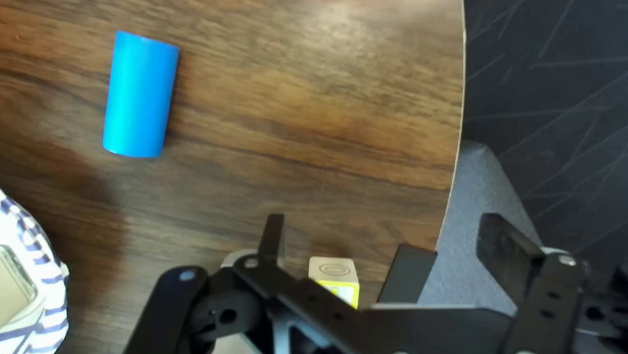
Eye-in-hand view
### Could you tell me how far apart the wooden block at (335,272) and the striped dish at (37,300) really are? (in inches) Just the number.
7.4

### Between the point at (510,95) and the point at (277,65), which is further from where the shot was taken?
point at (510,95)

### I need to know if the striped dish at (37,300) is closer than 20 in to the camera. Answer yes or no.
Yes.

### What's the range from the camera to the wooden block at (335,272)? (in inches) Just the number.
8.7

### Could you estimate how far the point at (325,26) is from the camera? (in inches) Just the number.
8.0

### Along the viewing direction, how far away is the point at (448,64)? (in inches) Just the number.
8.3

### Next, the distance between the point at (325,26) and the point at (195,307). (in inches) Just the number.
6.4

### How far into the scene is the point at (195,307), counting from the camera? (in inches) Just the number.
3.9

